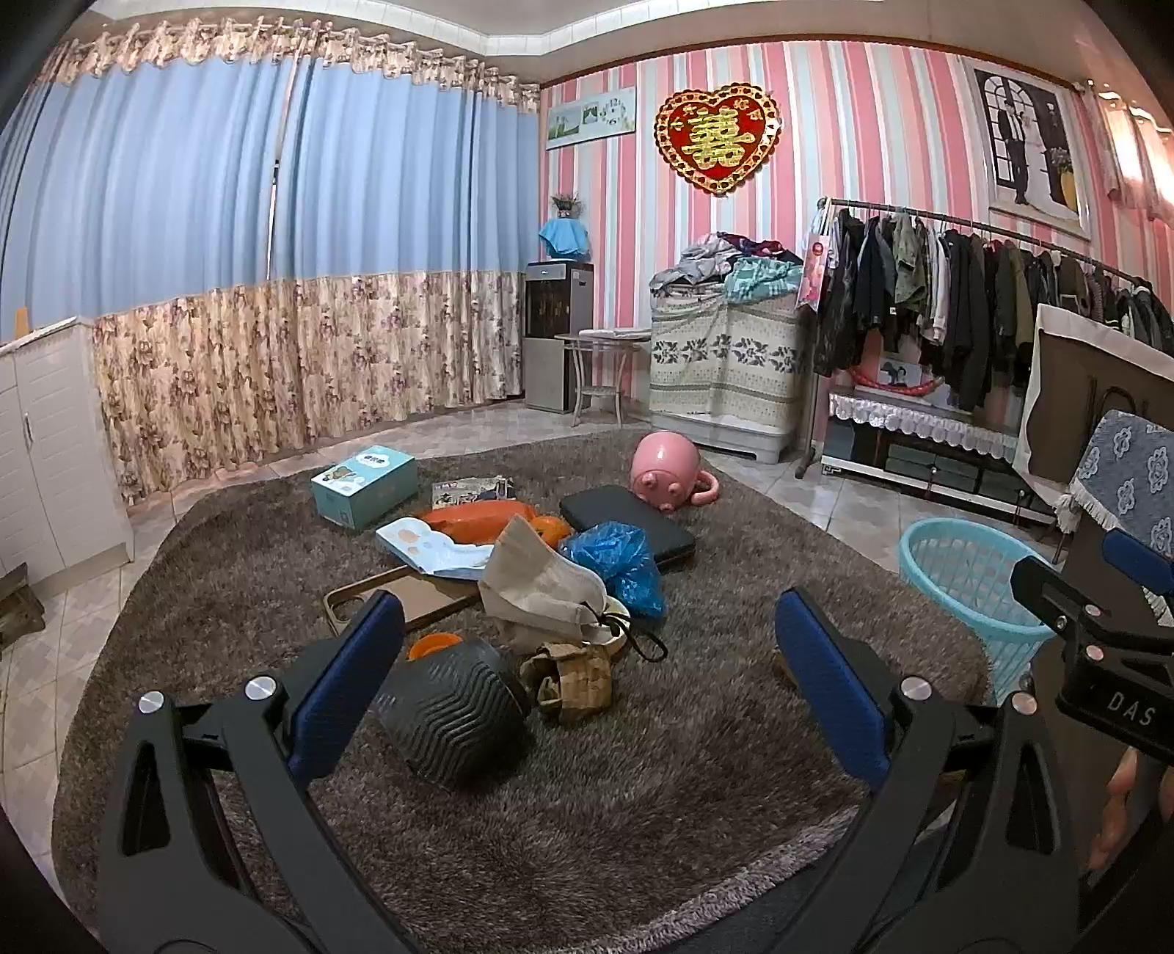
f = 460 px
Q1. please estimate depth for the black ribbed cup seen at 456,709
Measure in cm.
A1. 18.9cm

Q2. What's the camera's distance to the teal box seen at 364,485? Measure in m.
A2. 0.433m

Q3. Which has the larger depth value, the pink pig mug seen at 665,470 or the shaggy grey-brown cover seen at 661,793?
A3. the pink pig mug

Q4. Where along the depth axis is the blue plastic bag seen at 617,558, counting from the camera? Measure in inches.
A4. 13.0in

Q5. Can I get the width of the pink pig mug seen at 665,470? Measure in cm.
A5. 8.6cm

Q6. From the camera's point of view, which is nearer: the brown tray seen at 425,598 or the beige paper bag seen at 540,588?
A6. the beige paper bag

